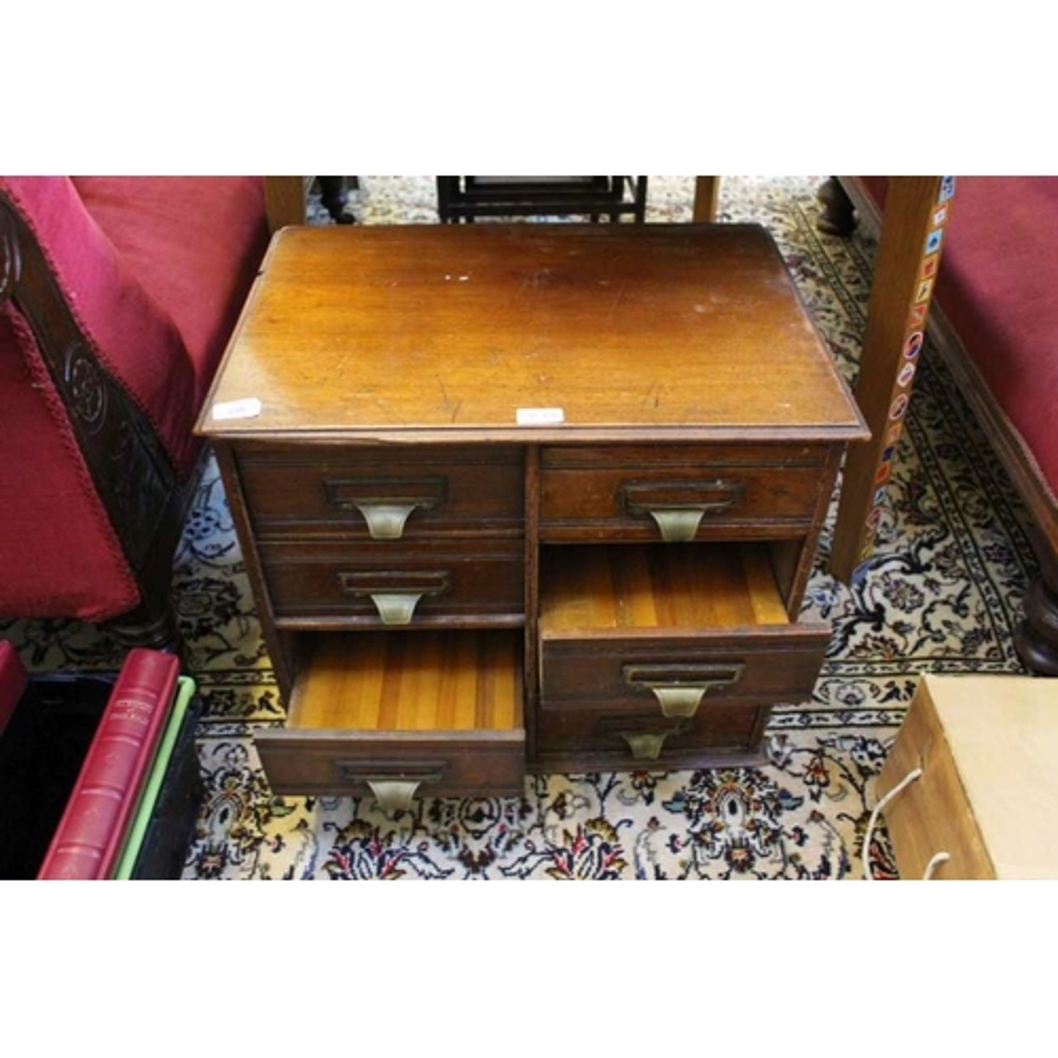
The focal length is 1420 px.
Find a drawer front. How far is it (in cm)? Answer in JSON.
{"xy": [384, 491], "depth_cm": 116.5}
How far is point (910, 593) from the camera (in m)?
1.595
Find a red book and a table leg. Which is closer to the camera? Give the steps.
Red book: pixel (113, 769), depth ~ 119.8 cm
Table leg: pixel (889, 354), depth ~ 141.6 cm
Comparison: 119.8 < 141.6
Closer to the camera: red book
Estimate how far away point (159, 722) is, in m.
1.248
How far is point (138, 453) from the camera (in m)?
1.324
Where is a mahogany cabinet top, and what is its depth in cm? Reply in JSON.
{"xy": [530, 337], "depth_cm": 120.6}
